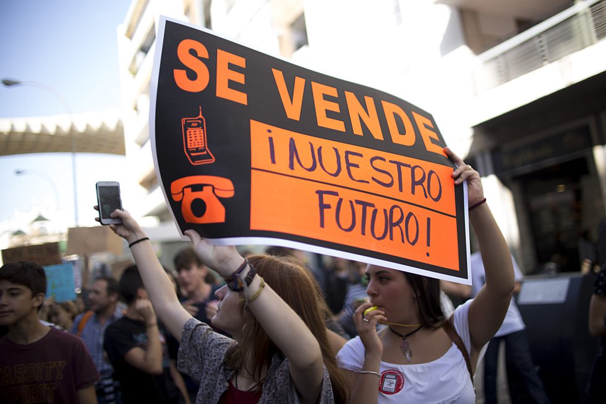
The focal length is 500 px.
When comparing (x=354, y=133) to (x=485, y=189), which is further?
(x=485, y=189)

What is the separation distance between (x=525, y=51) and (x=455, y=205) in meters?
10.3

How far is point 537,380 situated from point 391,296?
10.0 feet

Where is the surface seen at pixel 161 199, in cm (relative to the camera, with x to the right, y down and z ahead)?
(-831, -15, 2939)

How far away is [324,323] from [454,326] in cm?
71

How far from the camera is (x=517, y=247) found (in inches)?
478

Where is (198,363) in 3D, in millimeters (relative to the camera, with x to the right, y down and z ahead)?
(-431, 667, 2064)

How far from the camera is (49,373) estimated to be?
2566mm

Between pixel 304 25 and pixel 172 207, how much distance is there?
16.7 meters

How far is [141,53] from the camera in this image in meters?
31.1

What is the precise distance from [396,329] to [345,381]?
496 mm

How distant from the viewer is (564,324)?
4.54m

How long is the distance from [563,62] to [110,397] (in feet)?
31.4

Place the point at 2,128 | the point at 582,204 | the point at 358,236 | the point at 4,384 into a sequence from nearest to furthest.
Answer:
1. the point at 358,236
2. the point at 4,384
3. the point at 2,128
4. the point at 582,204

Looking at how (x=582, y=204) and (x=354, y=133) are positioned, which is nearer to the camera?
(x=354, y=133)

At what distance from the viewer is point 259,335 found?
1824 mm

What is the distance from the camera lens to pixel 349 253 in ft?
5.47

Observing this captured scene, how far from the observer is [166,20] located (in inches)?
66.6

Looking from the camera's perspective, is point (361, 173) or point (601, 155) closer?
point (361, 173)

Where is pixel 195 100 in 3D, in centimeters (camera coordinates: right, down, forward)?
(-35, -33, 163)

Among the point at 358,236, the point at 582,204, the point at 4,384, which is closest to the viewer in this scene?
the point at 358,236

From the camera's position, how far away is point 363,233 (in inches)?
68.7

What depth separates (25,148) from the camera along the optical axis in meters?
10.1
